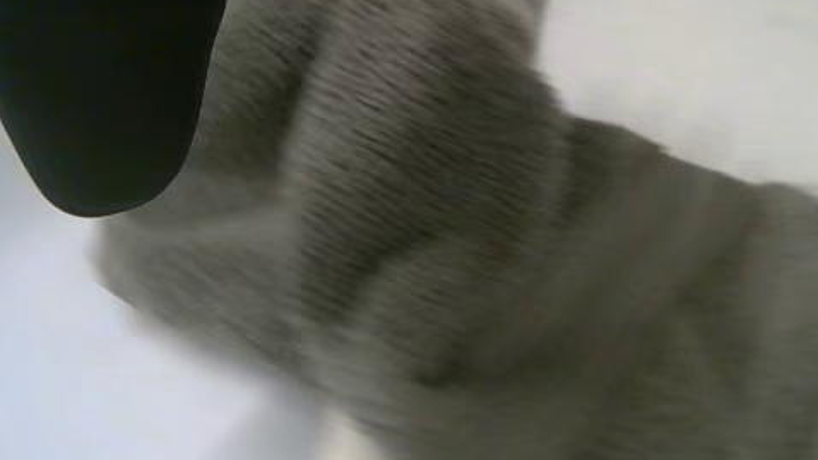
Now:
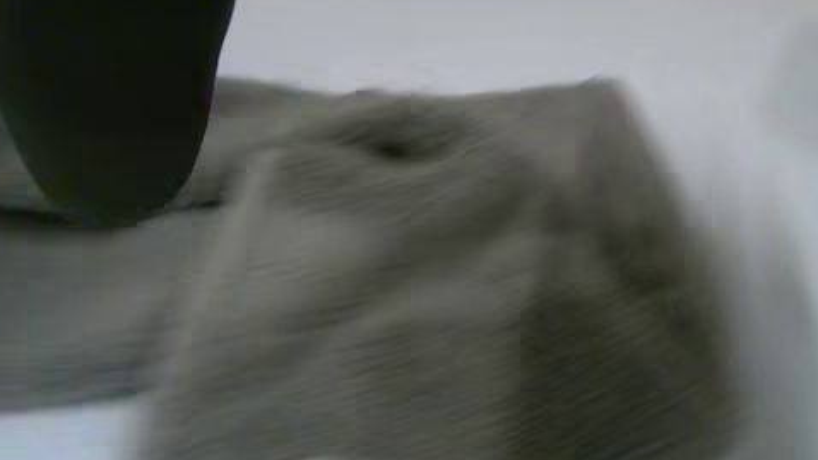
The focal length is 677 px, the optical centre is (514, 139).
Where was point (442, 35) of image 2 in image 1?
out of view
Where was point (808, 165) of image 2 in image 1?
out of view
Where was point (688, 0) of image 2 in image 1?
out of view
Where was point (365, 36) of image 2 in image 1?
out of view
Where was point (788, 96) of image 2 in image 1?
out of view
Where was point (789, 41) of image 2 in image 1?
out of view
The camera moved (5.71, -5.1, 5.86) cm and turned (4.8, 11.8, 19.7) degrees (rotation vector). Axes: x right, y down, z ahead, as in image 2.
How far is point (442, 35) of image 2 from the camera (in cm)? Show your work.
Same point in image 1: out of view, so can't triangulate
Estimated depth: about 46.0 cm
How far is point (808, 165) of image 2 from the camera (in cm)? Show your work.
Same point in image 1: out of view, so can't triangulate
Estimated depth: about 31.2 cm
